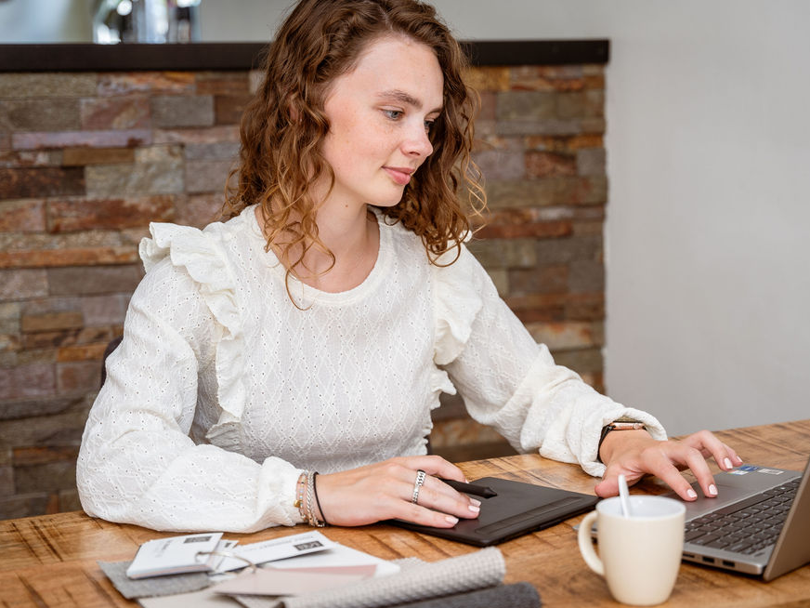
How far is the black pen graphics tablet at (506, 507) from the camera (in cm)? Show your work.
Opposite edges: (389, 523), (597, 498)
Actual size ≈ 23.5 cm
Size in pixels = √((597 − 389)² + (523 − 498)²) = 209 px
Focal length ≈ 1000 px
Distance from the camera = focal length × actual size / size in pixels = 1000 × 23.5 / 209 = 112.4 cm
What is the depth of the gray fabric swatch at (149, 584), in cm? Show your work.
Opposite edges: (108, 580), (211, 580)
Actual size ≈ 9.7 cm
Size in pixels = 211 − 108 = 103 px
Distance from the camera = focal length × actual size / size in pixels = 1000 × 9.7 / 103 = 94.2 cm
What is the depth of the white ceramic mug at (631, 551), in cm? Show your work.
Opposite edges: (631, 495), (631, 606)
Actual size ≈ 9.6 cm
Size in pixels = 606 − 495 = 111 px
Distance from the camera = focal length × actual size / size in pixels = 1000 × 9.6 / 111 = 86.5 cm
